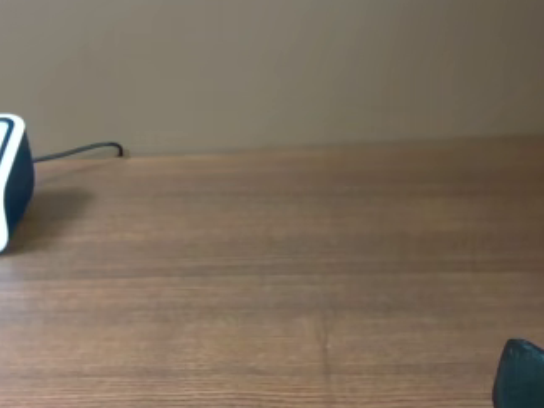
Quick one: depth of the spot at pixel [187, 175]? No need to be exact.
59 cm.
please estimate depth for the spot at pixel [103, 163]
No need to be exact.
62 cm.
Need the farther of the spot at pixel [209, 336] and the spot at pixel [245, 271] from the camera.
The spot at pixel [245, 271].
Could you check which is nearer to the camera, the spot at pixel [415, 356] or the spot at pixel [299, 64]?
The spot at pixel [415, 356].
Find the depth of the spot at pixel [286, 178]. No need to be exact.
57 cm.
